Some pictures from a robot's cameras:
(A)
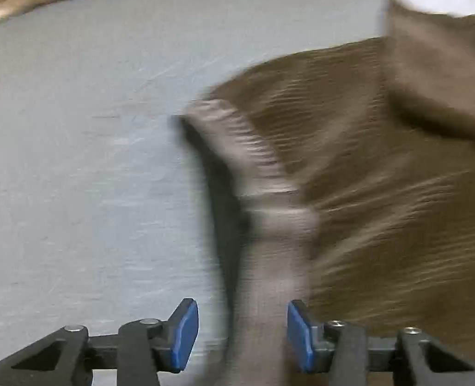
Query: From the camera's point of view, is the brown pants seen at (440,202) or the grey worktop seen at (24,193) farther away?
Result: grey worktop
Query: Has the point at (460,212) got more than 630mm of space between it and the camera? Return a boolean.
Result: false
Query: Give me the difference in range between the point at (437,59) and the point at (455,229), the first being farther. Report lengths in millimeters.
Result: 133
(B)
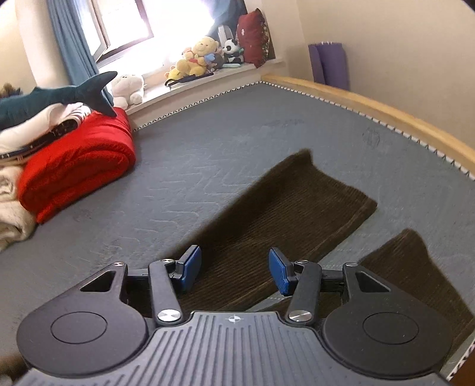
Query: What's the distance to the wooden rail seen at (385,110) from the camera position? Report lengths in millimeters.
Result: 615
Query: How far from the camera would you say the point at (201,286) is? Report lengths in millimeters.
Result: 380
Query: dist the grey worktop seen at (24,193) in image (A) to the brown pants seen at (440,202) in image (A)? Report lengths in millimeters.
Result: 409
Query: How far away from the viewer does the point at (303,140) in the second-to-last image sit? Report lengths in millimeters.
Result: 319
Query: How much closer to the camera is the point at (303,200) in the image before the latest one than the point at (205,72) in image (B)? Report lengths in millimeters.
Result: 1022
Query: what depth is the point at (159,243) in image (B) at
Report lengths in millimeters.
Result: 493
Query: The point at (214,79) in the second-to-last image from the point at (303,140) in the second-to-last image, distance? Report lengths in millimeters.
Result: 146
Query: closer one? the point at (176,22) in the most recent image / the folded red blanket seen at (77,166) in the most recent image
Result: folded red blanket seen at (77,166) in the most recent image
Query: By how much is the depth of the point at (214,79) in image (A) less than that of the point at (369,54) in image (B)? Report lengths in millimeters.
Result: 391
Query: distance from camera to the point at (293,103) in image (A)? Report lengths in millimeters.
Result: 345
